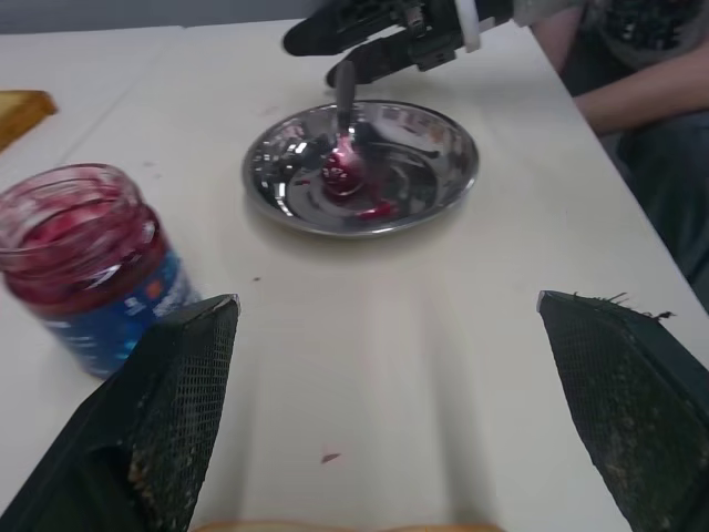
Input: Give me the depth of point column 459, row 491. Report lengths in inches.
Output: 6.0in
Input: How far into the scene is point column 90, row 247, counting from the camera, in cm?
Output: 14.2cm
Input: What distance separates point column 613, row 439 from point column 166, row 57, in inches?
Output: 21.4in
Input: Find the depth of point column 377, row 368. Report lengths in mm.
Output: 188mm
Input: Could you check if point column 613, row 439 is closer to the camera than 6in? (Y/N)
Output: Y
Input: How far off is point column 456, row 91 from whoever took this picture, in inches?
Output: 13.8in
